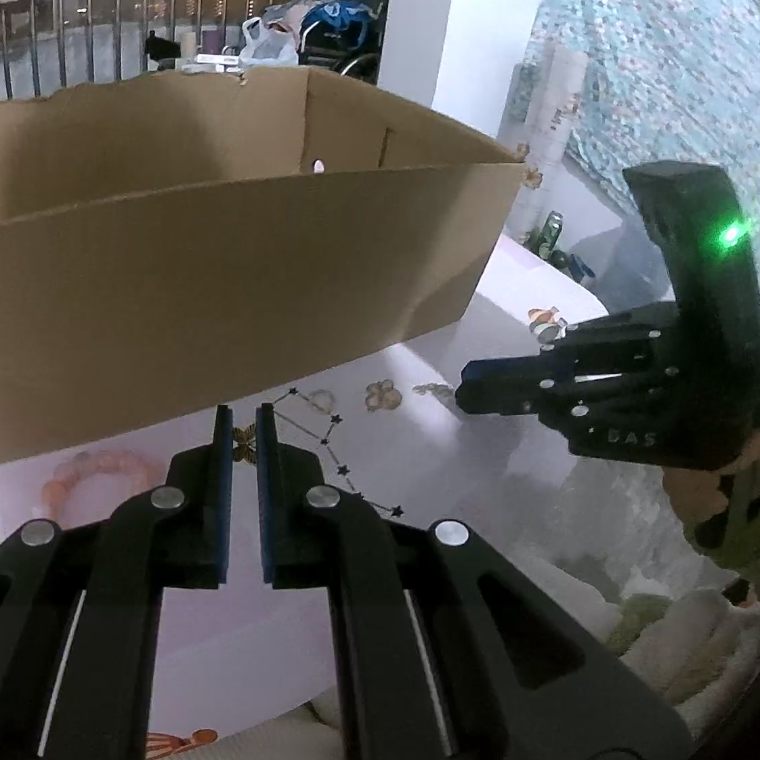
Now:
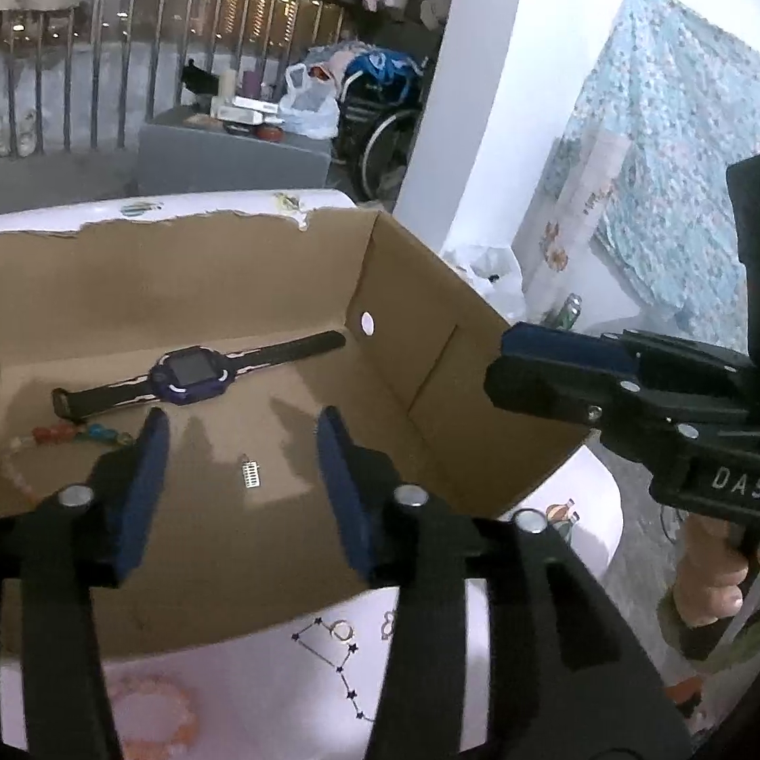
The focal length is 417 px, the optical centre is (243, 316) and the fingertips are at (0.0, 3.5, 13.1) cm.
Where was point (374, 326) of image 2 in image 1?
[324, 166]
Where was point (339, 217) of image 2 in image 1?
[275, 73]
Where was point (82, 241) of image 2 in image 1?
[55, 103]
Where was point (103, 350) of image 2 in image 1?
[78, 203]
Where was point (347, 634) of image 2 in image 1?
[329, 404]
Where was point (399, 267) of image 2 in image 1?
[333, 105]
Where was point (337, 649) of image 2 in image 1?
[319, 421]
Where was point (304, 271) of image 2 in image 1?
[253, 127]
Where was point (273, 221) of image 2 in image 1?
[215, 78]
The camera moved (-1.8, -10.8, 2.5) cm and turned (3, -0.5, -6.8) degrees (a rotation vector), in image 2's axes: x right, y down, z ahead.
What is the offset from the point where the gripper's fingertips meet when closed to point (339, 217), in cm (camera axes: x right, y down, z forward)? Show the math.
Same point in image 1: (275, 73)
Lens distortion: too large to triangulate
Depth ≈ 28.4 cm
Right of the camera ≈ 6.8 cm
Down from the camera ≈ -7.0 cm
From the fingertips = (right, down, depth) − fingertips = (6.8, -7.0, 28.4) − (0.0, 3.5, 13.1) = (6.8, -10.5, 15.3) cm
If I closed now, would that point be between the fingertips? no
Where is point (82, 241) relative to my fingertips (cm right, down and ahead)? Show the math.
Same point in image 1: (55, 103)
Lens distortion: too large to triangulate
Depth ≈ 23.0 cm
Right of the camera ≈ -9.5 cm
Down from the camera ≈ -4.4 cm
From the fingertips = (right, down, depth) − fingertips = (-9.5, -4.4, 23.0) − (0.0, 3.5, 13.1) = (-9.5, -7.9, 9.9) cm
If I closed now, would that point be between the fingertips? no
